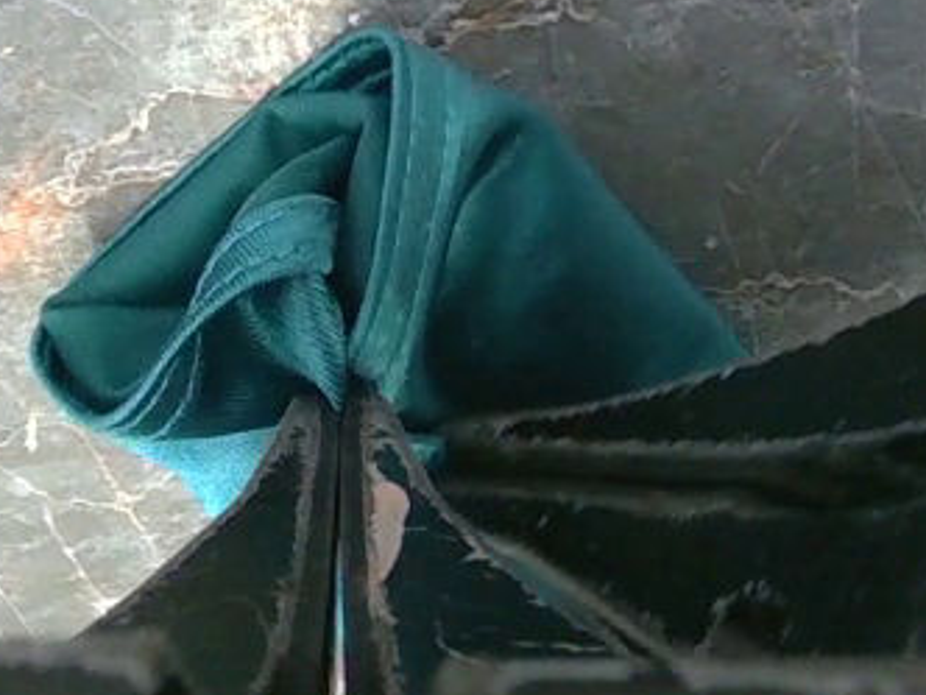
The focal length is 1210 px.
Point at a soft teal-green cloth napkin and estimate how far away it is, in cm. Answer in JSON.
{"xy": [391, 241], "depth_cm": 14.4}
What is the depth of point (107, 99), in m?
0.166
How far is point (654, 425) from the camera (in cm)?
12.8
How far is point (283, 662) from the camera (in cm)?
7.3
